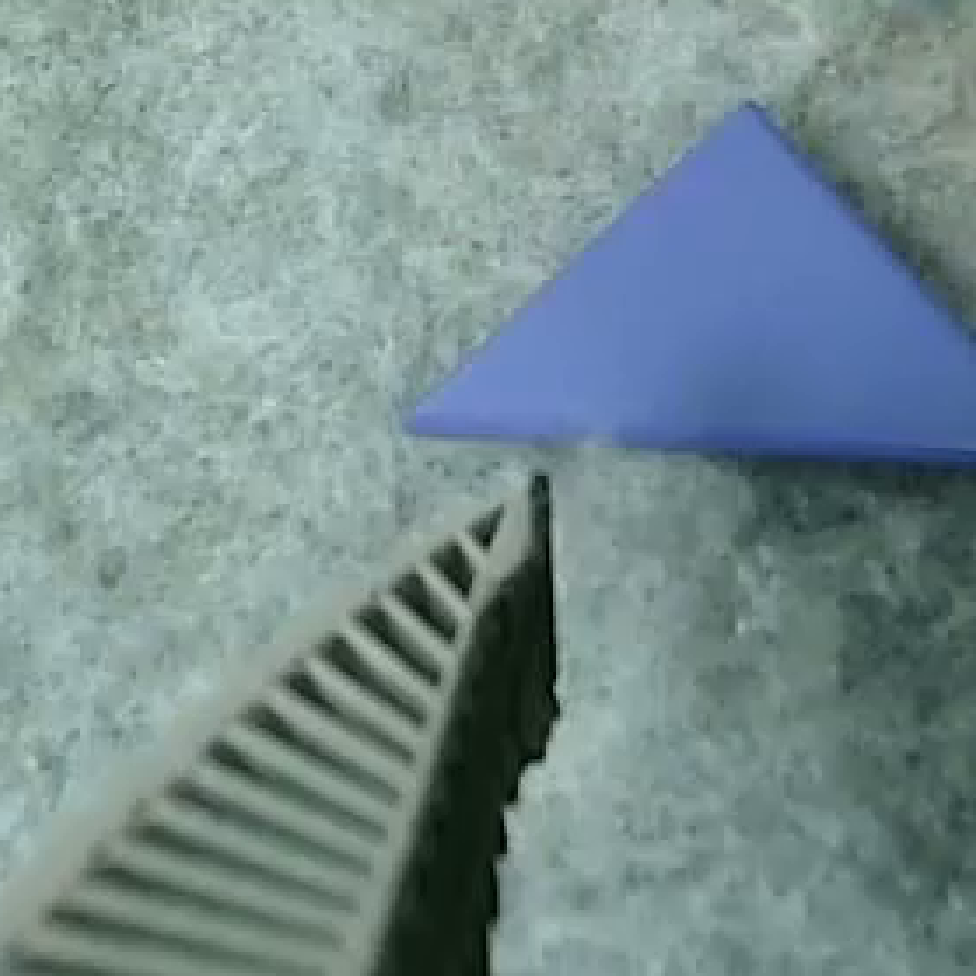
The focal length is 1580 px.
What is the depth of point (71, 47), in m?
0.198
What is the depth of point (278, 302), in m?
0.178
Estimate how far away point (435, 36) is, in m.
0.181
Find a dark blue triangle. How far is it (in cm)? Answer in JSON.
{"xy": [736, 320], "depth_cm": 14.8}
